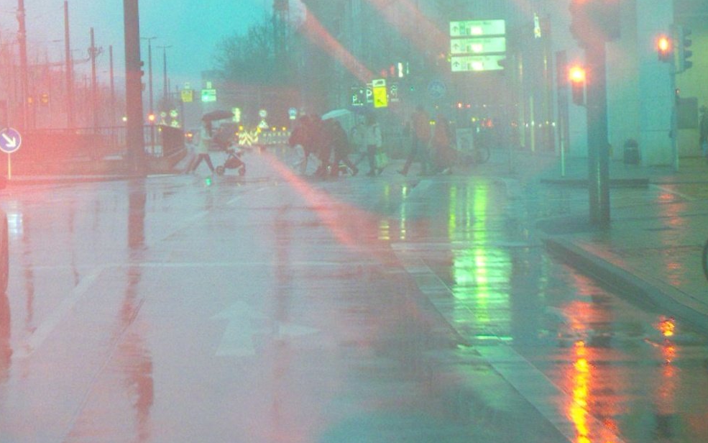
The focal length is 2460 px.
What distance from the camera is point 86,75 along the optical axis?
2443 inches

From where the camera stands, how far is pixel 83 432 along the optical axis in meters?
18.5

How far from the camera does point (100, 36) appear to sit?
61897 millimetres

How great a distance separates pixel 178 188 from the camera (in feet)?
204

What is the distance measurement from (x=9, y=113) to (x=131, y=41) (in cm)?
357

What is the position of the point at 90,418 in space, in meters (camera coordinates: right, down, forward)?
(-1.99, 1.47, 18.50)

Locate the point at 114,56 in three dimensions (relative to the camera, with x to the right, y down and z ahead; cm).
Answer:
(-604, -414, 6201)

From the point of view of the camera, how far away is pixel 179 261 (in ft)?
205

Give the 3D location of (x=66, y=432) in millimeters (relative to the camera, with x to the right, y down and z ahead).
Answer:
(-2164, 1576, 18503)

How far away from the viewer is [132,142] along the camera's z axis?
6209 cm

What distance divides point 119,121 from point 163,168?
1.61 m

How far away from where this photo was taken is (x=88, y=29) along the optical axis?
2438 inches

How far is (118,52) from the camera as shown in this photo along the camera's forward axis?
6196 cm

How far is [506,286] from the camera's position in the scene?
261ft

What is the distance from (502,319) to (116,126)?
2110cm
